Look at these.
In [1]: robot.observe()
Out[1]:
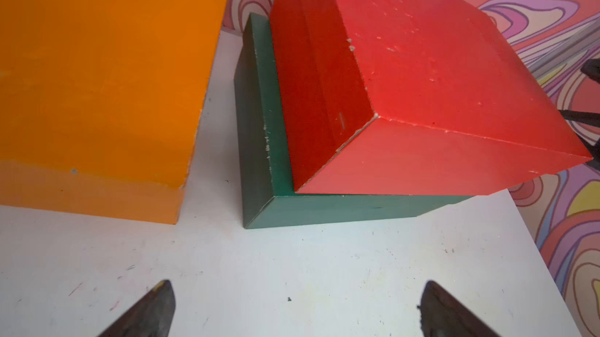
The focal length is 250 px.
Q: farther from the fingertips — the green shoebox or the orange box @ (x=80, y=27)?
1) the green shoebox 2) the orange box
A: 2)
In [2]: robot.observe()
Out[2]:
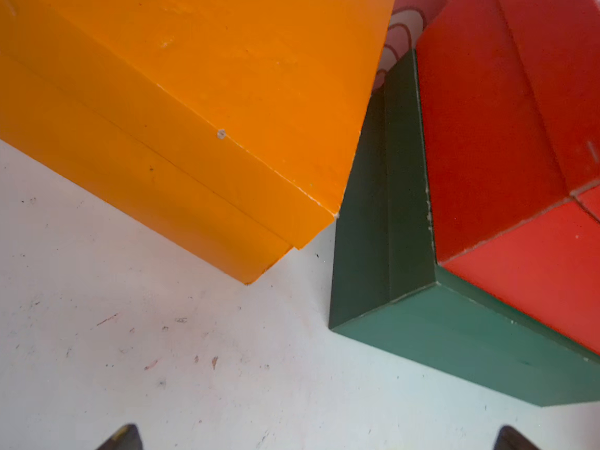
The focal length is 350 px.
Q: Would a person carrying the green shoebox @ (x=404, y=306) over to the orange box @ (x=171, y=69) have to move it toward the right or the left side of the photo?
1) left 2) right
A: 1)
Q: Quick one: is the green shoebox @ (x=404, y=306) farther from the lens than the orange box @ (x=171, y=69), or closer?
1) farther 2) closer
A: 1)
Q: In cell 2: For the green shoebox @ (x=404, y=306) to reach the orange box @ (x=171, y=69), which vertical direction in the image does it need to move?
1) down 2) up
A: 2)
